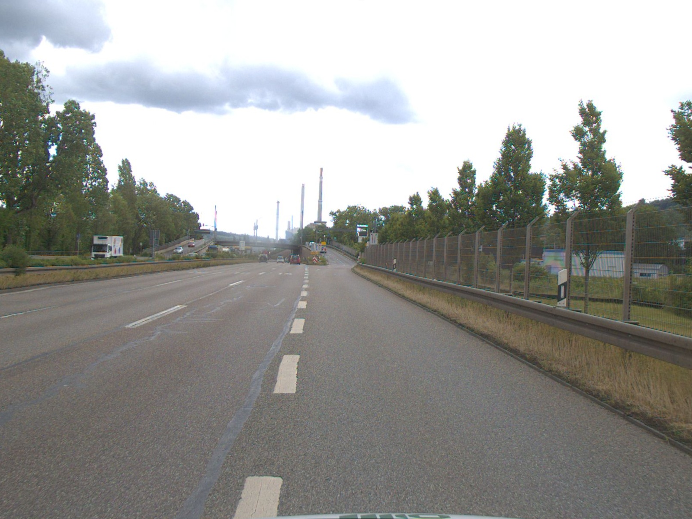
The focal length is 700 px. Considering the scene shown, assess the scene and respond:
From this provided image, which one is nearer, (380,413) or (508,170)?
(380,413)

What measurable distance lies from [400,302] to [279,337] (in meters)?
10.6

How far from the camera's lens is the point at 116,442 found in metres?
5.72

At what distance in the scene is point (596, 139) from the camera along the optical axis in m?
19.9

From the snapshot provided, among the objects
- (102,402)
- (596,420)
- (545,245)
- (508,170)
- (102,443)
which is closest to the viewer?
(102,443)

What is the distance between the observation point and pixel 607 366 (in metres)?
8.61

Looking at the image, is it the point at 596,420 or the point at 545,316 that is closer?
the point at 596,420

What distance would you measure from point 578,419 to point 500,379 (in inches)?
84.2

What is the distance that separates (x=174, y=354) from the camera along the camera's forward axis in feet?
35.2

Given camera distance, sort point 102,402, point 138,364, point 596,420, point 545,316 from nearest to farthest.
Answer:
point 596,420
point 102,402
point 138,364
point 545,316

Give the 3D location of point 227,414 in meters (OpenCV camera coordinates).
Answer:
(-1.15, 1.44, 6.84)

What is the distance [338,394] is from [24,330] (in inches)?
337

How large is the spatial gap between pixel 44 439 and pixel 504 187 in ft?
77.5

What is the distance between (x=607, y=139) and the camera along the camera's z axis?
20.1m

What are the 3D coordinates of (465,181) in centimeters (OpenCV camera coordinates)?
(615, -384, 3571)

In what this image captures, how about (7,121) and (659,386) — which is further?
(7,121)

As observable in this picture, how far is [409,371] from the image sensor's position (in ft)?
30.7

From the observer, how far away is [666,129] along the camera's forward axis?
12313 mm

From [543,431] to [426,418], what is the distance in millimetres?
1089

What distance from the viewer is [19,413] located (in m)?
6.65

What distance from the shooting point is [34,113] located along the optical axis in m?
76.0

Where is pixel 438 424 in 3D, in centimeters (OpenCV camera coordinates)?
(85, 145, 643)

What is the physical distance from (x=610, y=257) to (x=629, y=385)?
3928 mm
